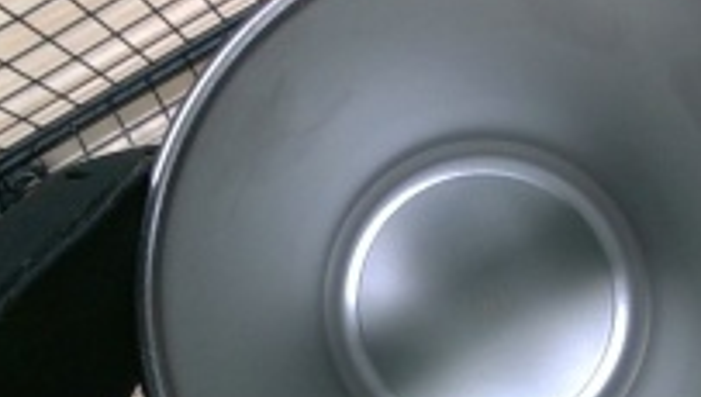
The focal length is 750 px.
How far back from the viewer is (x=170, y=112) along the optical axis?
0.228 m

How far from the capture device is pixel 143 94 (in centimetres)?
23.0

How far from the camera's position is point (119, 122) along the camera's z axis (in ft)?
0.757

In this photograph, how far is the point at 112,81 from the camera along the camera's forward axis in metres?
0.231

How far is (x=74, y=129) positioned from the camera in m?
0.231

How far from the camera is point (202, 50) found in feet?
0.751

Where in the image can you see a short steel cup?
[488,77]

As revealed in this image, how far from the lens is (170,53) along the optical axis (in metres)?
0.229
